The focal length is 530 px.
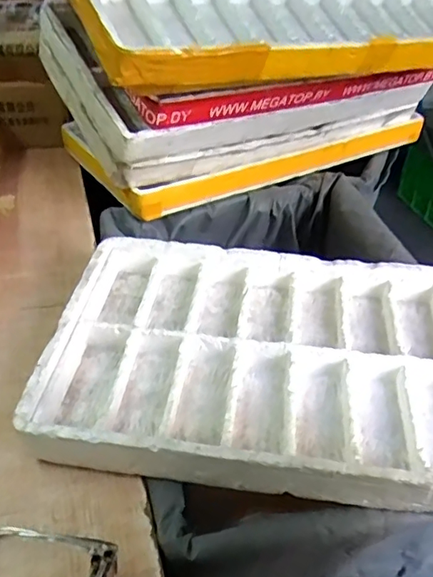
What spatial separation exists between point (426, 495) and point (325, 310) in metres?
0.310

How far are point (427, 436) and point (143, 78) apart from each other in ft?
1.762

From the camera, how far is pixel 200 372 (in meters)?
0.662

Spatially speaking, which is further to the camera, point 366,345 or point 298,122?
point 298,122

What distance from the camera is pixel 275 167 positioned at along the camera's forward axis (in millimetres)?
1050

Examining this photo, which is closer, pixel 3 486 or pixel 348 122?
pixel 3 486

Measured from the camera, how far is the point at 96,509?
20.88 inches

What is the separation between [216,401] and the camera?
2.032 ft

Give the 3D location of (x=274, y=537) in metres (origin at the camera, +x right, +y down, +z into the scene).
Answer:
(0.057, 0.246, 0.513)

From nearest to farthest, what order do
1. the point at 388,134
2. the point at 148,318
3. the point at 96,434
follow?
1. the point at 96,434
2. the point at 148,318
3. the point at 388,134

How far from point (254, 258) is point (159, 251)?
13.9cm

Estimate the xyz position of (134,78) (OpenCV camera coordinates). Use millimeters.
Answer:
(-100, -256, 665)

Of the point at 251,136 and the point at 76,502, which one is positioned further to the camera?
the point at 251,136

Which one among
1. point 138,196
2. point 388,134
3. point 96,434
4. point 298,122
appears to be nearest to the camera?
point 96,434

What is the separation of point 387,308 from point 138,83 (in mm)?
440

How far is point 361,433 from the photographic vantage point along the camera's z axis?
1.945ft

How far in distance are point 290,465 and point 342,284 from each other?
343 mm

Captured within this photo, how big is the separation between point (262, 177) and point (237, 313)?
0.410 meters

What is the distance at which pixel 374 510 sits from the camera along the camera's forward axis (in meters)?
0.534

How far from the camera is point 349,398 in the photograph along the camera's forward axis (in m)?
0.613

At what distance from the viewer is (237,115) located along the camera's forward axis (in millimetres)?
896

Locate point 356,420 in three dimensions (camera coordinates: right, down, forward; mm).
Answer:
(157, 149, 596)

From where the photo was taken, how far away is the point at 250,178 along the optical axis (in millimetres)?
1046
